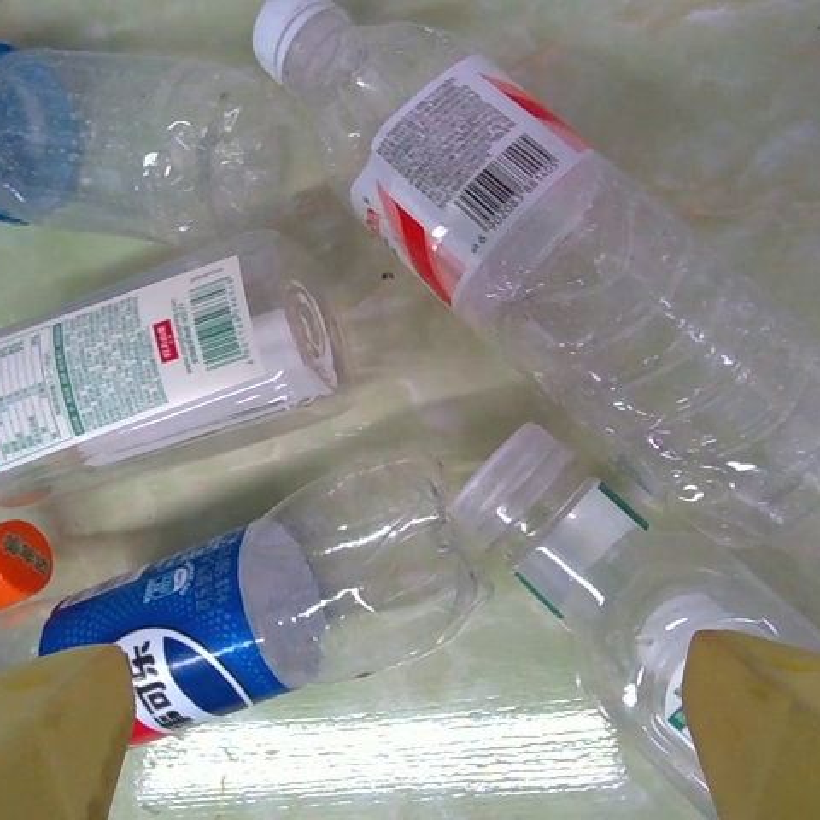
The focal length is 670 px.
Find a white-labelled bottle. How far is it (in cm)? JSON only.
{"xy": [702, 388], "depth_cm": 16.7}
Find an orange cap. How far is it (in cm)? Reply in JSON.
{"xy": [0, 564], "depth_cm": 23.6}
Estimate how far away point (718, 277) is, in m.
0.17
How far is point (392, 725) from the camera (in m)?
0.24
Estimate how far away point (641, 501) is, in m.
0.23
